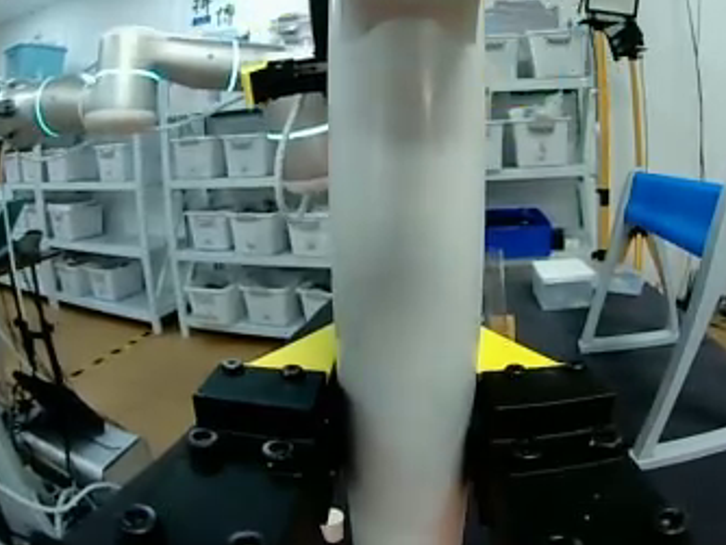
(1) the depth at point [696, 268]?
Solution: 2343 millimetres.
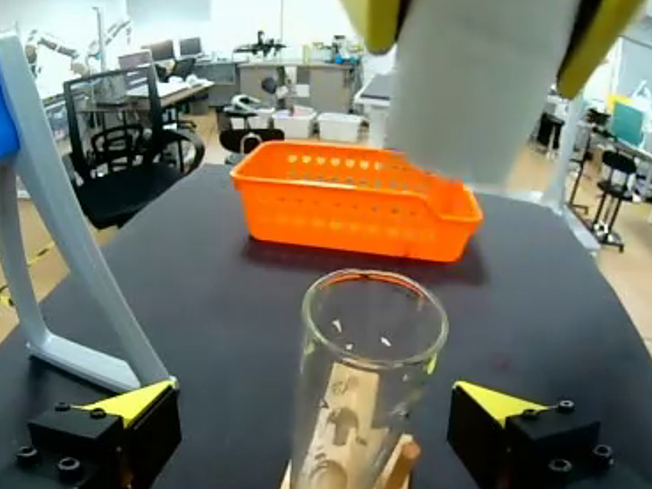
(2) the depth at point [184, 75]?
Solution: 3492 millimetres.
